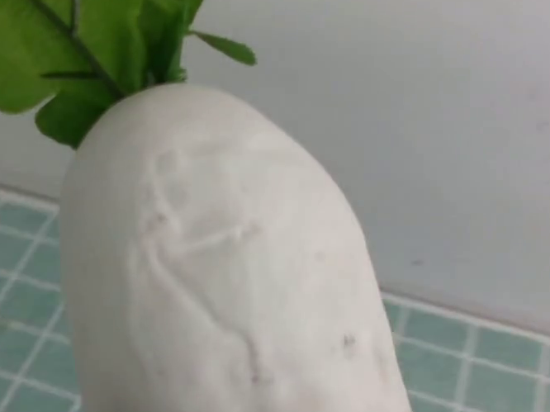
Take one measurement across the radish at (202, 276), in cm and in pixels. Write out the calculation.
True size ≈ 4.5 cm
Edge pixels: (71, 326), (355, 219)
Size in the image = √((355 − 71)² + (326 − 219)²) = 303 px
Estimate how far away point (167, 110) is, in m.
0.110
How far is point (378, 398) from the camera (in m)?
0.101
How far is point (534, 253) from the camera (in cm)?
46.2
